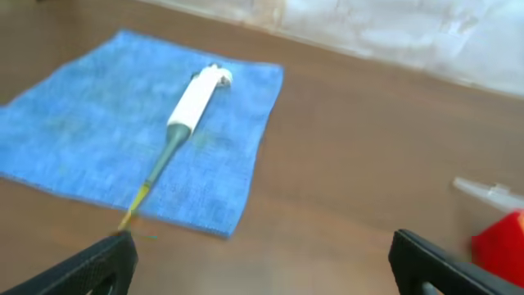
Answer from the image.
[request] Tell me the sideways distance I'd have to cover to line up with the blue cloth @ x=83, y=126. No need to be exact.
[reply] Approximately 0.21 metres to the left.
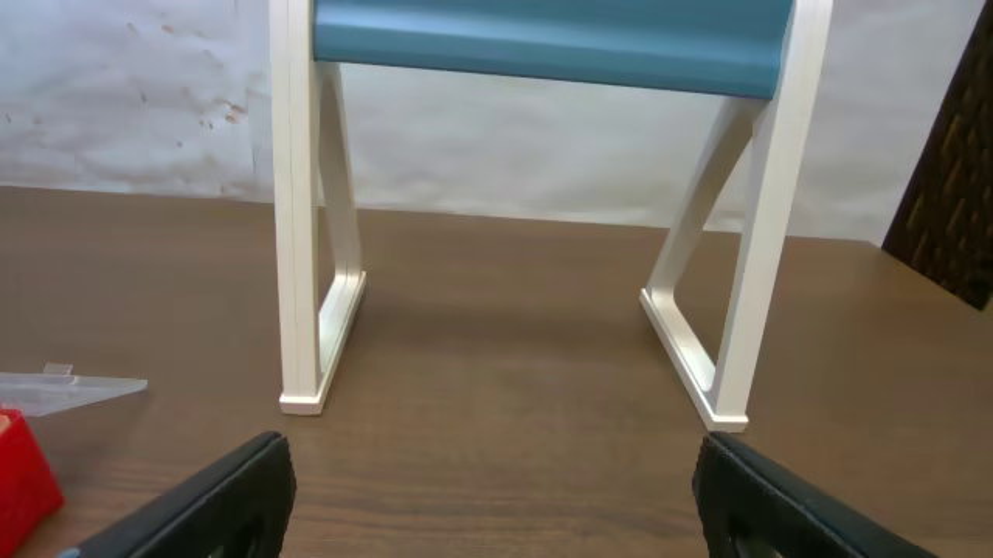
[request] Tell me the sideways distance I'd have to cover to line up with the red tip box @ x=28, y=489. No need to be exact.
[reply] Approximately 0.22 metres to the left.
